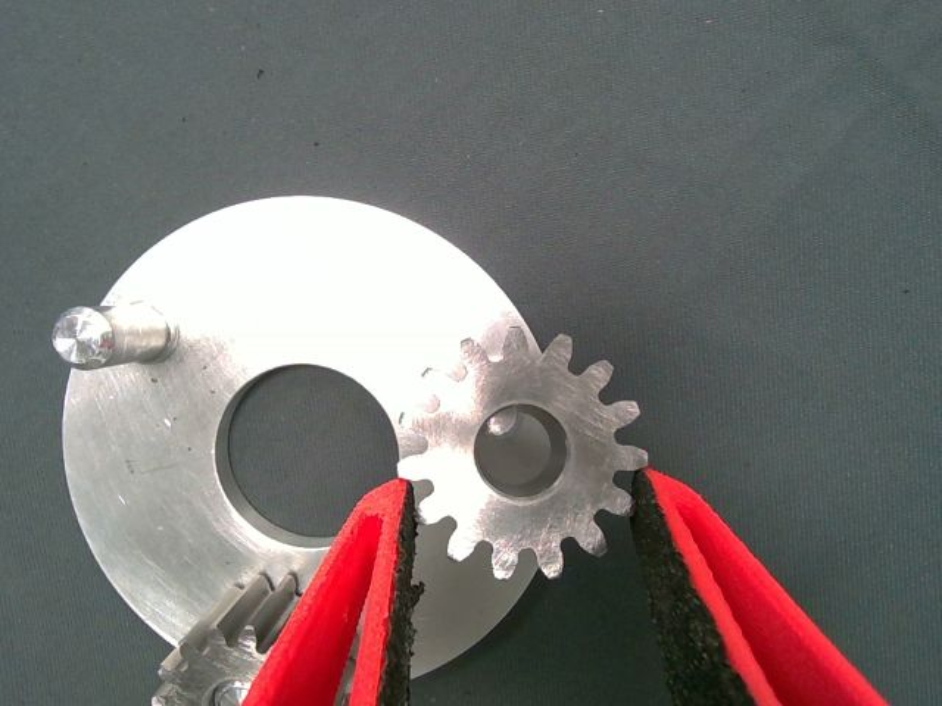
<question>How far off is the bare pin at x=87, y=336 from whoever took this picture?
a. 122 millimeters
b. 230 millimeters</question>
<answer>a. 122 millimeters</answer>
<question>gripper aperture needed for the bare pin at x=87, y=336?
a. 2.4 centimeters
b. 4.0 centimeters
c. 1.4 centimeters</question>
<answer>c. 1.4 centimeters</answer>
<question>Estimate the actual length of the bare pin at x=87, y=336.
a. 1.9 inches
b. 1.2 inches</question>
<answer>b. 1.2 inches</answer>
